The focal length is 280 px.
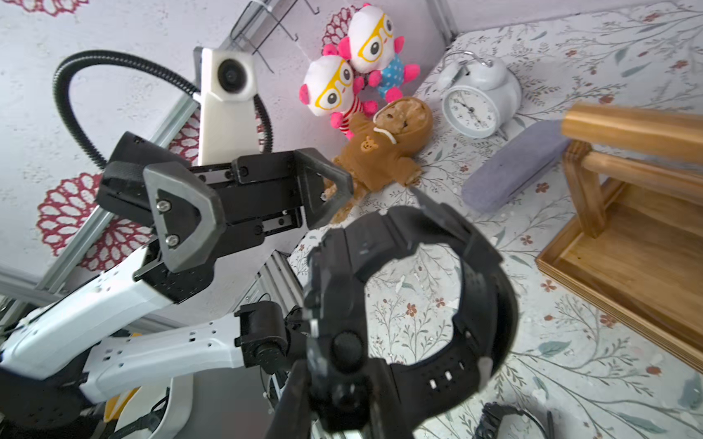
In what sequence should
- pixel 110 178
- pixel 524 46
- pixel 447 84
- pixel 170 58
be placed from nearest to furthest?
pixel 110 178 → pixel 447 84 → pixel 170 58 → pixel 524 46

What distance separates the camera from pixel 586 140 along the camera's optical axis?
0.513 ft

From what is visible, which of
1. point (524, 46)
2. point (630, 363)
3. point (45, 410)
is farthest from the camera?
point (524, 46)

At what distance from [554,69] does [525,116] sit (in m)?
0.10

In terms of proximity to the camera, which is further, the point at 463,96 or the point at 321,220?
the point at 463,96

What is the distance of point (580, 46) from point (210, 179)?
610mm

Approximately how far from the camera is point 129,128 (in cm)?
50.4

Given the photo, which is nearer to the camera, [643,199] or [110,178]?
[110,178]

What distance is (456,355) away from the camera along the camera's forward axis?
4.24 inches

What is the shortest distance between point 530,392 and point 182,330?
453 mm

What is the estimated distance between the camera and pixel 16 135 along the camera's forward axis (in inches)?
17.07

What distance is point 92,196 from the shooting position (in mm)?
515

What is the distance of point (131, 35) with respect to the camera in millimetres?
460

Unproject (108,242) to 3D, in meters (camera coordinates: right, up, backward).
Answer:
(-0.508, -0.044, -0.550)

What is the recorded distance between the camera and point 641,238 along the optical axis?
31.1 cm

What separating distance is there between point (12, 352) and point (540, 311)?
0.59 m

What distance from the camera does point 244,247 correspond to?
0.20 metres

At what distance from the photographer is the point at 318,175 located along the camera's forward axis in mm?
234

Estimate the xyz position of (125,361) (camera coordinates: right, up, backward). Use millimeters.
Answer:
(-302, -176, -353)

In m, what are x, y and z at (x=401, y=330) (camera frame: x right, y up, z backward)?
(0.074, -0.156, -0.422)

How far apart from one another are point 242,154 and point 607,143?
0.23 metres

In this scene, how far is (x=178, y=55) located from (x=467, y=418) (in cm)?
70.0
